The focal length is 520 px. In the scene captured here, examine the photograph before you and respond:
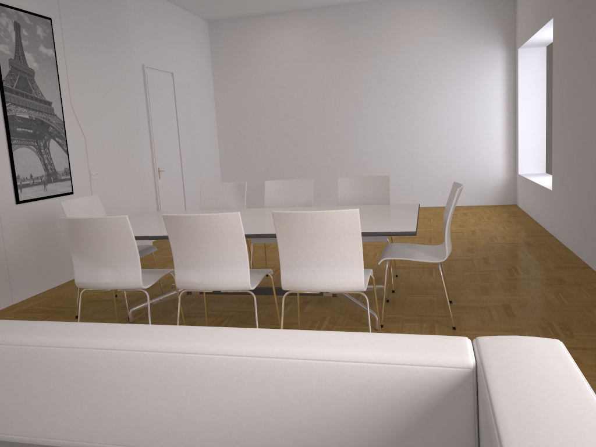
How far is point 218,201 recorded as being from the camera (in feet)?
16.5

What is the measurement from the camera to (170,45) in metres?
7.95

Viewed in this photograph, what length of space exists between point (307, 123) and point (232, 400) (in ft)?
27.2

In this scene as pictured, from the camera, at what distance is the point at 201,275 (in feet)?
9.90

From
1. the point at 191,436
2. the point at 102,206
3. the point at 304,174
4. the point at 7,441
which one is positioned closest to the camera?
the point at 191,436

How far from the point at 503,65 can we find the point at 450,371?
27.1ft

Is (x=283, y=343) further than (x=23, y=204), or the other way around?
(x=23, y=204)

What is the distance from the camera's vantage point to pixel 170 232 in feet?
9.84

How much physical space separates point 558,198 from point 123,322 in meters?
4.69

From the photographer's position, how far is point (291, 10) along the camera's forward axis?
29.3 ft

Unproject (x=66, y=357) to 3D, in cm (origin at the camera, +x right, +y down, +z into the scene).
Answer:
(-56, 35, 125)

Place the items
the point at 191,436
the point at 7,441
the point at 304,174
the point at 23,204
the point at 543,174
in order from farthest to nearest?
the point at 304,174, the point at 543,174, the point at 23,204, the point at 7,441, the point at 191,436

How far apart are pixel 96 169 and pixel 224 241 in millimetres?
3495

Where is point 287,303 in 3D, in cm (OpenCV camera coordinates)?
(-8, 73, 415)

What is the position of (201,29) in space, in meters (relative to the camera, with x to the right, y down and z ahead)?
(-1.70, -3.20, 9.04)

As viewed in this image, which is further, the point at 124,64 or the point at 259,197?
the point at 259,197

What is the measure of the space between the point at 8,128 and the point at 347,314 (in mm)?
3405

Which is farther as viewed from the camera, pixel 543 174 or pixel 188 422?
pixel 543 174

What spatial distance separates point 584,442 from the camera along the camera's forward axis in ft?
2.41

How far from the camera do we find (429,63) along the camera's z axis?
8529mm

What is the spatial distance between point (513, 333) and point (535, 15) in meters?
5.01

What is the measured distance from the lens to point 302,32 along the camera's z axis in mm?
8949

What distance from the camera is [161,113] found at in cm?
757
